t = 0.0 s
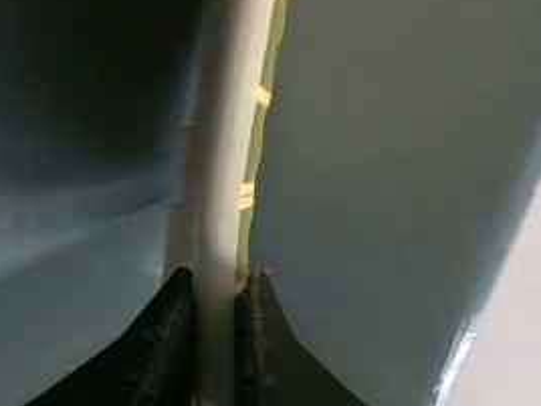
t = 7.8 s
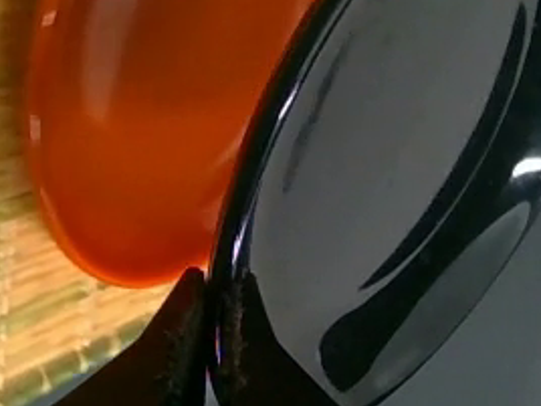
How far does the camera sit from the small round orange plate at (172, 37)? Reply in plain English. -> Roughly 20.9 cm.
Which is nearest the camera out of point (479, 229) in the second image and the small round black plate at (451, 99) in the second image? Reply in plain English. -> the small round black plate at (451, 99) in the second image
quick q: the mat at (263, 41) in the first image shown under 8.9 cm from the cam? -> No
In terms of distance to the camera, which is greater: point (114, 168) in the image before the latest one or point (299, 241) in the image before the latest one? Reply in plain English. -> The more distant is point (299, 241) in the image before the latest one.
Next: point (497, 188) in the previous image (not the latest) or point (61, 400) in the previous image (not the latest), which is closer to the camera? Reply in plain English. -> Point (61, 400) in the previous image (not the latest) is closest.
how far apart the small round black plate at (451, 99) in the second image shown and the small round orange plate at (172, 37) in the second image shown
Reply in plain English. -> About 7.4 cm, straight-line.
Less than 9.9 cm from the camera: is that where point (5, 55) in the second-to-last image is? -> No
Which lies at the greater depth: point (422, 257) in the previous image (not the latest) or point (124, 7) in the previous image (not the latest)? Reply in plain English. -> The farther one is point (422, 257) in the previous image (not the latest).
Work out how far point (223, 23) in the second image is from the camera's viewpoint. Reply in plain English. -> Maybe 22.2 cm.
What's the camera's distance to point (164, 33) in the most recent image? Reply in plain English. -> Looks like 20.6 cm.
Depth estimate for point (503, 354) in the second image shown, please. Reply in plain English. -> The depth is 31.2 cm.
